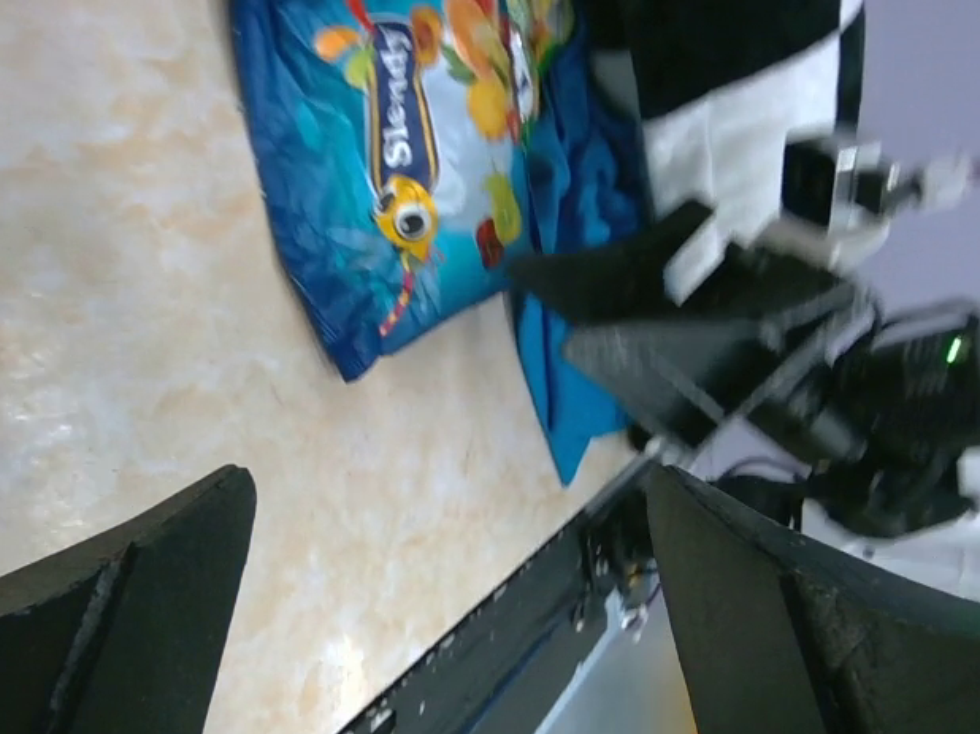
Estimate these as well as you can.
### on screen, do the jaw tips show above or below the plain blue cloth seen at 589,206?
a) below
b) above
a

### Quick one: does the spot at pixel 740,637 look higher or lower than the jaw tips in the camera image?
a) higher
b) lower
b

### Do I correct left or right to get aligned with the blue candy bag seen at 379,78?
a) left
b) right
a

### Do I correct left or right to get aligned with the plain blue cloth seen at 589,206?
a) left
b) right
b

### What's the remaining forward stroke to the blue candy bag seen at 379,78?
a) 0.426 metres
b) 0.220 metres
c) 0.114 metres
b

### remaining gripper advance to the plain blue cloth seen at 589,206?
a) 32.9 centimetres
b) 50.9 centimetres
a

